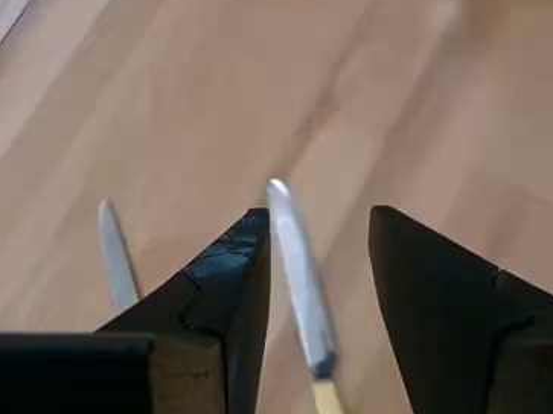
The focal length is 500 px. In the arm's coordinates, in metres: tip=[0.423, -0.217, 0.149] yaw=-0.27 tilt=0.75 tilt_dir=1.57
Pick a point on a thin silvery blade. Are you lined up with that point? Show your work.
Thin silvery blade: at (288, 232)
Spot straight below the gripper: (364, 291)
Offset right in the image ≈ -0.040 m
Offset up in the image ≈ 0.032 m
Image right, in the arm's axes = (cos(yaw), sin(yaw)) = (cos(-0.27), sin(-0.27)) = (0.964, -0.267)
Image up, in the arm's axes = (-sin(yaw), cos(yaw)) = (0.267, 0.964)
Move = offset right × image right + offset up × image up = -0.040 × (0.964, -0.267) + 0.032 × (0.267, 0.964) = (-0.030, 0.042) m
Target = tip + move = (0.423, -0.217) + (-0.030, 0.042) = (0.393, -0.175) m
Length of the move = √((-0.030)² + 0.042²) = 0.052 m
Lined up (within 0.02 m)? 0.052 ≥ 0.02, so no
